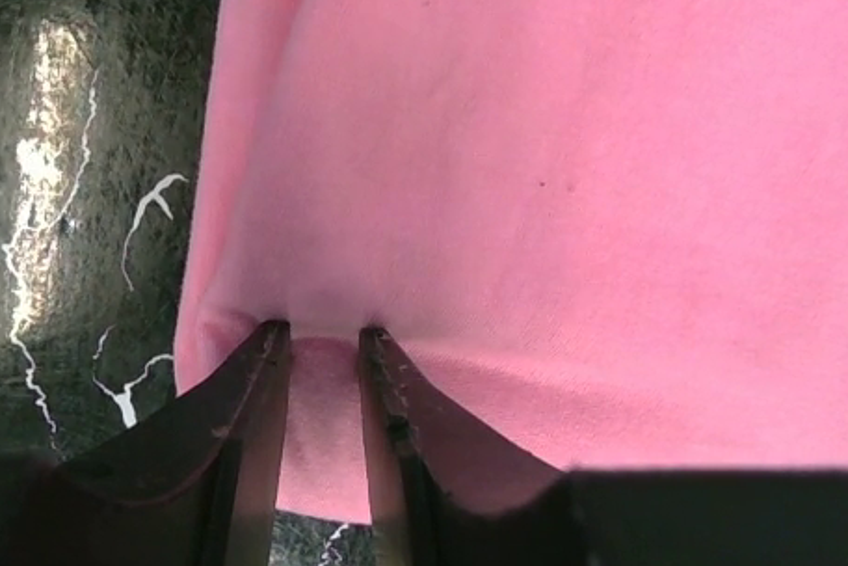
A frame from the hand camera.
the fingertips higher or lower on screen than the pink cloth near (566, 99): lower
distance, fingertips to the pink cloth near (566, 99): 0.070 m
